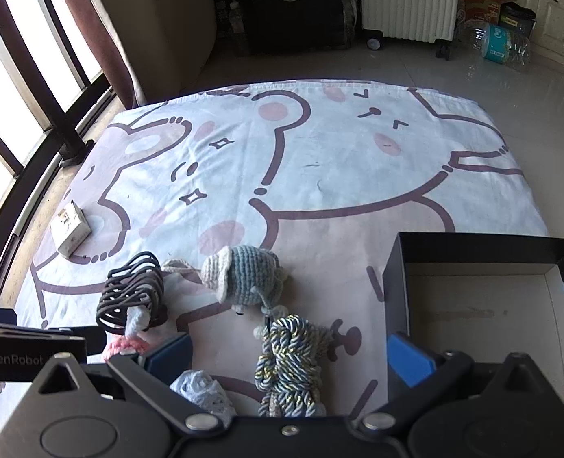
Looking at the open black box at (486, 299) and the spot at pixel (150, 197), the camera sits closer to the open black box at (486, 299).
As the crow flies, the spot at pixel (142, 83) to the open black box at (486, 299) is 68 cm.
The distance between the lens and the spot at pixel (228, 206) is 33 cm.
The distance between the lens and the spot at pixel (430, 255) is 23 cm.
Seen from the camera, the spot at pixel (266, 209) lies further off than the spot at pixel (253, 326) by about 7 cm.
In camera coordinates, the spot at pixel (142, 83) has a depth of 53 cm.
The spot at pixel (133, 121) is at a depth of 50 cm.
